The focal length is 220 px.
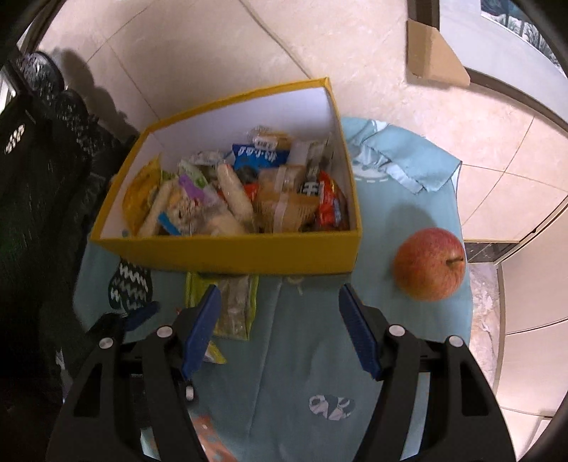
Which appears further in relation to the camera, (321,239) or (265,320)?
(265,320)

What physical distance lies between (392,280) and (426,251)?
7.2cm

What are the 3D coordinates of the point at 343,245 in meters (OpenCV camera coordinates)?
(0.045, 0.009, 0.152)

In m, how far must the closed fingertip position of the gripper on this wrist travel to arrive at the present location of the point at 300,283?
0.123

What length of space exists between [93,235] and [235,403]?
0.930ft

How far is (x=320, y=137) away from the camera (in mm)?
318

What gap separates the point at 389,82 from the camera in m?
0.248

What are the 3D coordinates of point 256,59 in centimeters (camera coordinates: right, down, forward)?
(-3.7, -26.1, 25.2)

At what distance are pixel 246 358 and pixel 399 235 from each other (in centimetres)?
23.6

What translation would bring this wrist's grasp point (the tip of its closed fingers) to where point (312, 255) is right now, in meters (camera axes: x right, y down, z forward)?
(0.024, -0.018, 0.047)

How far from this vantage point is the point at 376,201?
271 mm

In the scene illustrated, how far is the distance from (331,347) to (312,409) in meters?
0.079

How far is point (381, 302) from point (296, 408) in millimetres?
153

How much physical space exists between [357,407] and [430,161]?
1.113 ft

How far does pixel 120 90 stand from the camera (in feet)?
0.928

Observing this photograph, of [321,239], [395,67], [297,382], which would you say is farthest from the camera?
[395,67]

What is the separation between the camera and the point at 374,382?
178 millimetres

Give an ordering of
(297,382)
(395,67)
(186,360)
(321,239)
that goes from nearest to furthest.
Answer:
(186,360)
(321,239)
(297,382)
(395,67)

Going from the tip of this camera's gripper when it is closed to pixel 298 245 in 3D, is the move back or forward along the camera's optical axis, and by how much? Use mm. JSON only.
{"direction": "forward", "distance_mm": 28}

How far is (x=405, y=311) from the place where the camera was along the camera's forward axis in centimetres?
20.3

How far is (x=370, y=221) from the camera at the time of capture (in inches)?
10.30

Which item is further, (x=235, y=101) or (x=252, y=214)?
(x=235, y=101)

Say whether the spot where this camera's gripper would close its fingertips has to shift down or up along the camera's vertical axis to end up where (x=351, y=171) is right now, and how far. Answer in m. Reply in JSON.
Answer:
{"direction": "up", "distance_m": 0.084}

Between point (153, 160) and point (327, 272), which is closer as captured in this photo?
point (327, 272)

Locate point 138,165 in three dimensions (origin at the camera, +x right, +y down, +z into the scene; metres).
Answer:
(-0.242, -0.114, 0.298)

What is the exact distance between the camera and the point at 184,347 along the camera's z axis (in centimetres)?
6.5

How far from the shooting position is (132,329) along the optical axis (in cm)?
19.1
